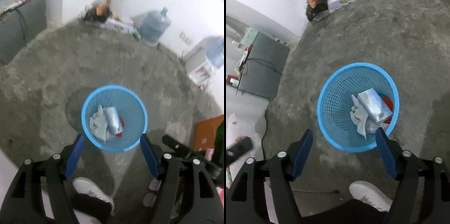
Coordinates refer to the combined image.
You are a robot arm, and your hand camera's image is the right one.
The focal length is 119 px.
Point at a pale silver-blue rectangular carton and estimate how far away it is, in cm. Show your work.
Location: (373, 103)
Edges: (363, 91), (385, 120)
Size in pixels = √((385 - 363)² + (120 - 91)²) = 36 px
Actual size ≈ 13.0 cm
Distance from the camera = focal length × actual size / size in pixels = 119 × 13.0 / 36 = 43.0 cm
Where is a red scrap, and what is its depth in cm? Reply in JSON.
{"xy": [388, 103], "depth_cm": 42.5}
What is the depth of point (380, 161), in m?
0.442
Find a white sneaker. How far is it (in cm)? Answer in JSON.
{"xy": [369, 193], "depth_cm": 37.0}
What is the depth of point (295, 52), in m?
1.009
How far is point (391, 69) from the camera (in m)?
0.487
